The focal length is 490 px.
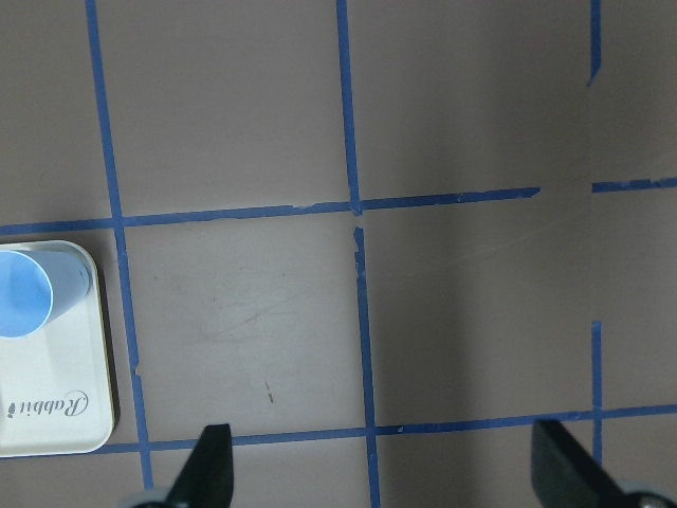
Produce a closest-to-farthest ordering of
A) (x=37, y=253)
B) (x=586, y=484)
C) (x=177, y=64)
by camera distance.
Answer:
(x=586, y=484) → (x=37, y=253) → (x=177, y=64)

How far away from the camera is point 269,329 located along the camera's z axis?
1.667ft

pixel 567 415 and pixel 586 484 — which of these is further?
pixel 567 415

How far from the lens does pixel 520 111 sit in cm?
48.3

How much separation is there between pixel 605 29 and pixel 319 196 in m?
0.32

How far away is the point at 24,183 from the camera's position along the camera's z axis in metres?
0.49

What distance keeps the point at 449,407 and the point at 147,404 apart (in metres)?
0.32

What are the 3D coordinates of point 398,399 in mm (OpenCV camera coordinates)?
(60, 152, 518)

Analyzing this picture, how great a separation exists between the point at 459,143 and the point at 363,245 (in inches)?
5.46

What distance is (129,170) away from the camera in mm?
487

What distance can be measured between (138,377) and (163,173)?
21.4 cm

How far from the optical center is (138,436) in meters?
0.52

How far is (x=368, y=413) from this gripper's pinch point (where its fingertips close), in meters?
0.38

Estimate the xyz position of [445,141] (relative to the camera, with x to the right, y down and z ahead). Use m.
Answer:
(0.104, -0.114, 0.486)

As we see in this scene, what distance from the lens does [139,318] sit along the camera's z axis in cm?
50.6

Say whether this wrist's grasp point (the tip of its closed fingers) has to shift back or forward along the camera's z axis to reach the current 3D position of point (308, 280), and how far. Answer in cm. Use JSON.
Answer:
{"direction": "forward", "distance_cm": 34.2}

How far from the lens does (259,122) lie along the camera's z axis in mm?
482

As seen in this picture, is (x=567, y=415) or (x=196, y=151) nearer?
(x=196, y=151)

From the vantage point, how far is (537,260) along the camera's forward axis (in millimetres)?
502

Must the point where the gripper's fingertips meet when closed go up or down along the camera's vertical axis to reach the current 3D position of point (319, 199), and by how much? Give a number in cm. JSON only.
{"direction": "up", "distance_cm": 11.4}

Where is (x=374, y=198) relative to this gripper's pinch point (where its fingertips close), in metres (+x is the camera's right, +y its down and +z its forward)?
(0.021, -0.115, 0.332)

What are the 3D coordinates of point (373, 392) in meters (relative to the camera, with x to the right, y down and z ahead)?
(0.034, 0.143, 0.517)

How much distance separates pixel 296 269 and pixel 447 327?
16.8cm

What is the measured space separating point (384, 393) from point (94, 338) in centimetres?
30.6

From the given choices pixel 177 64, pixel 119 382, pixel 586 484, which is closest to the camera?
pixel 586 484

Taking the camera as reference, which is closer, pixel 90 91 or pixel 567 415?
pixel 90 91

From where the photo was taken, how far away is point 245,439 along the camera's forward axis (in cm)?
52.3
